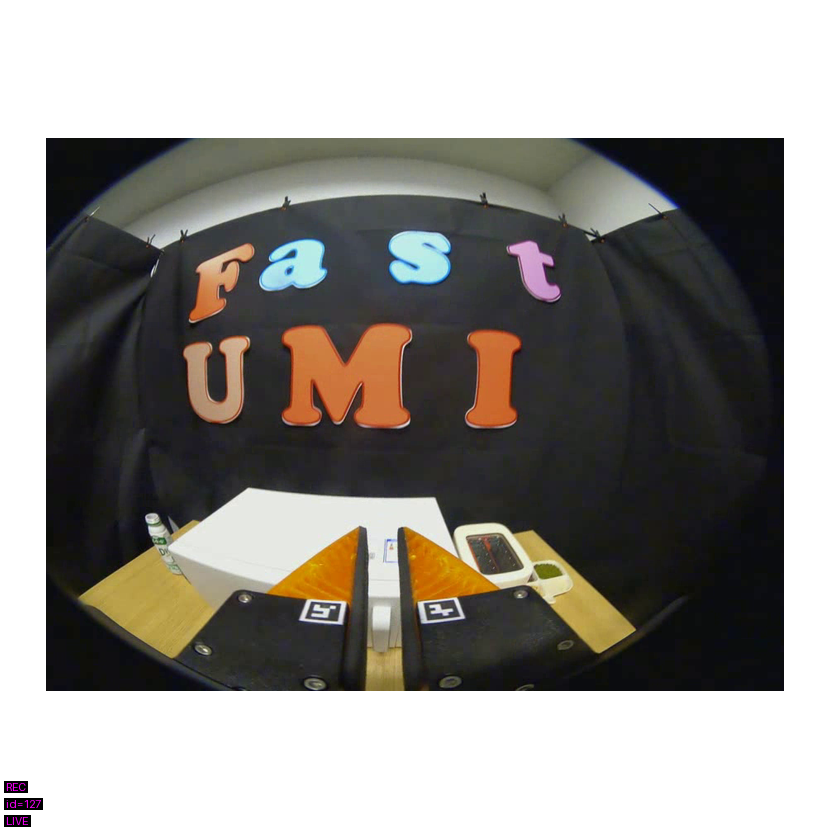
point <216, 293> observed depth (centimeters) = 63.6
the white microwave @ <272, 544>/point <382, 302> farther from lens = point <382, 302>
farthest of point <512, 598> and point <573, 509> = point <573, 509>
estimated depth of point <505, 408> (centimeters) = 69.4
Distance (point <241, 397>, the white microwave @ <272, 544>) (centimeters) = 57.2
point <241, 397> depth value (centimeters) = 67.2
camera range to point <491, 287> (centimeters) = 67.0
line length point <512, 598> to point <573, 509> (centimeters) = 88.1
